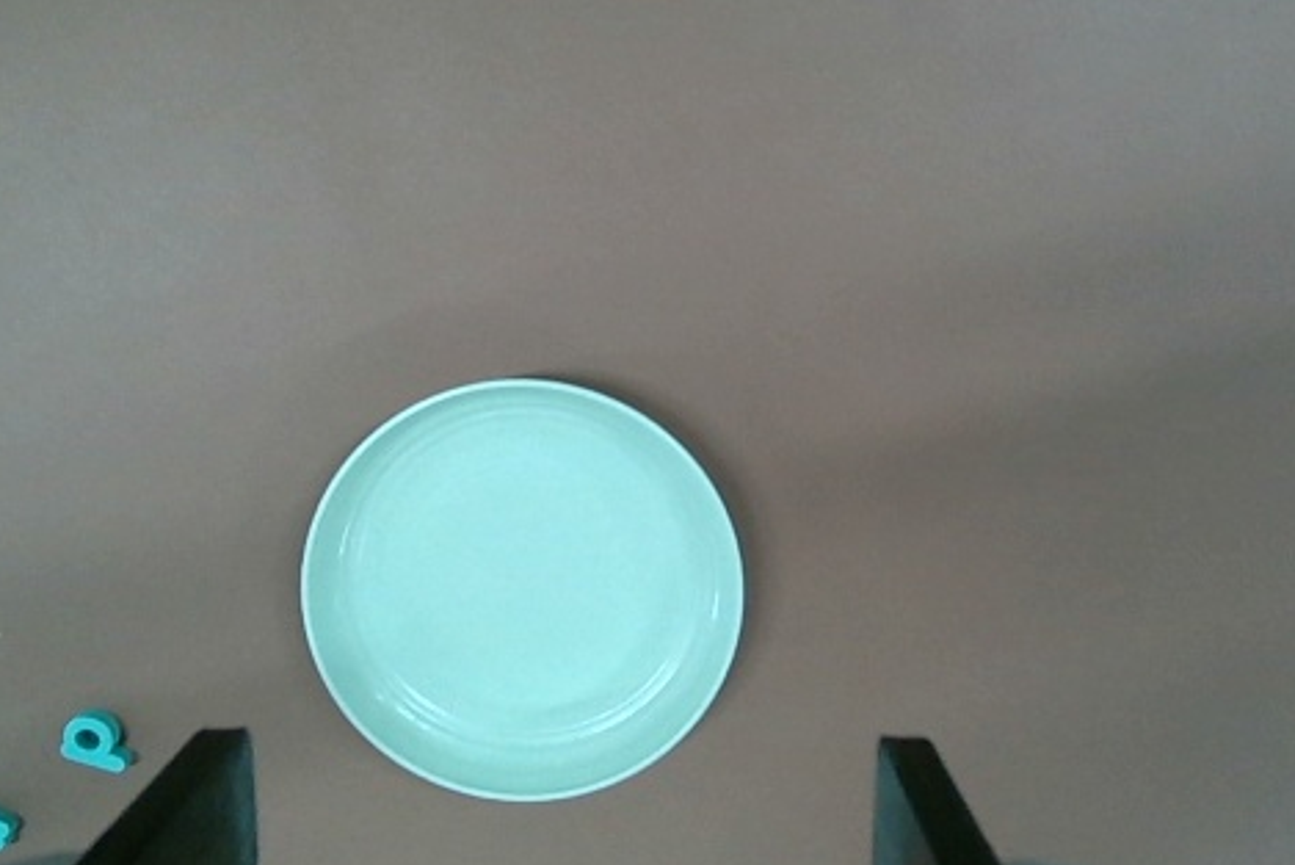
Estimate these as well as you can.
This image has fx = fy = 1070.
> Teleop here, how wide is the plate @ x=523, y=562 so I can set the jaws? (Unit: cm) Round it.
Close to 20 cm.
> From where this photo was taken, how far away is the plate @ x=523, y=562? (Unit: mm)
The plate @ x=523, y=562 sits about 499 mm away.
